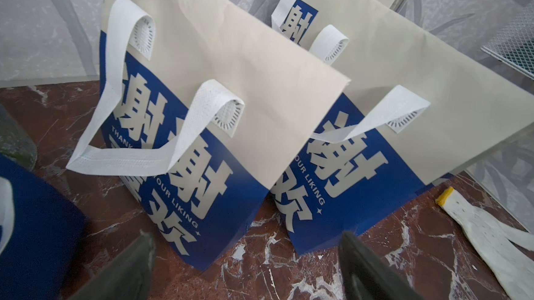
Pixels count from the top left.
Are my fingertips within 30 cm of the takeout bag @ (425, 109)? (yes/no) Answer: Yes
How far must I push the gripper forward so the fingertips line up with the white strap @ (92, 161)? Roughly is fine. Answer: Around 3 in
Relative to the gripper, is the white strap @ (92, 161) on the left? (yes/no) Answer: Yes
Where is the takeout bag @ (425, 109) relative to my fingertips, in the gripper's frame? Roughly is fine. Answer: Right 6 in, up 1 in, forward 3 in
